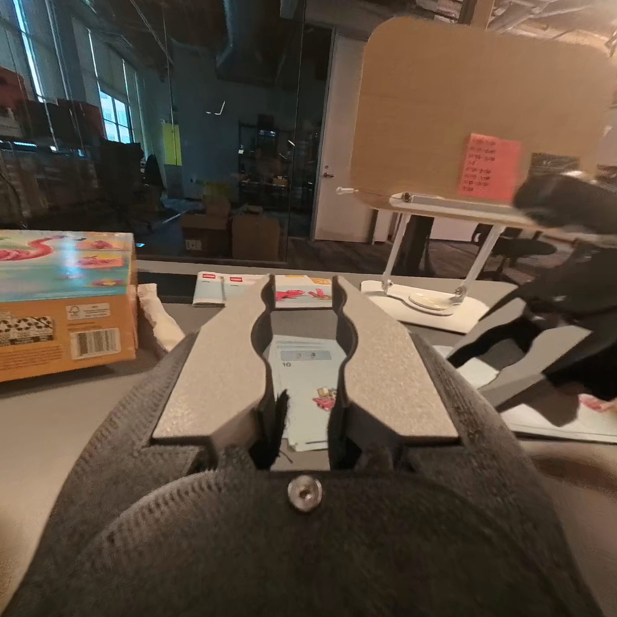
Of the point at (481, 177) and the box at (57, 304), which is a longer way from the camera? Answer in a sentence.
Of the point at (481, 177) and the box at (57, 304), the one farther from the camera is the point at (481, 177).
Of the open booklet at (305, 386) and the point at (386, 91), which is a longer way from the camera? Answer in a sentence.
Of the open booklet at (305, 386) and the point at (386, 91), the one farther from the camera is the point at (386, 91).
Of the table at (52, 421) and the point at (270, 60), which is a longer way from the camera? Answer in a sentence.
Of the table at (52, 421) and the point at (270, 60), the one farther from the camera is the point at (270, 60).
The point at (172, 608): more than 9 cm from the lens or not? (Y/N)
N
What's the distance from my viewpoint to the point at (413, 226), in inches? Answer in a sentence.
The point at (413, 226) lies at roughly 114.2 in from the camera.
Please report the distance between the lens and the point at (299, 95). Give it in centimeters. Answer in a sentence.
The range from the camera to the point at (299, 95) is 355.5 cm.
